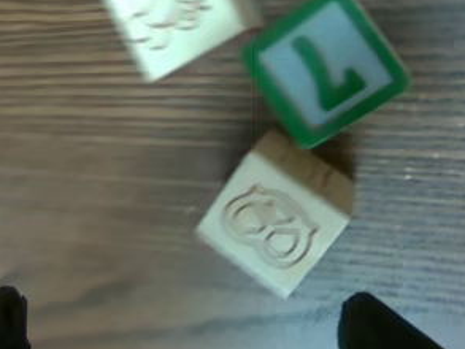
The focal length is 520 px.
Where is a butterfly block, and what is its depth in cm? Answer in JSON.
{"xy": [280, 216], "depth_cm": 13.0}
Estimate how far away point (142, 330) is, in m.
0.19
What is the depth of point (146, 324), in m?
0.19
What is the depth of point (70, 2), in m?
0.17
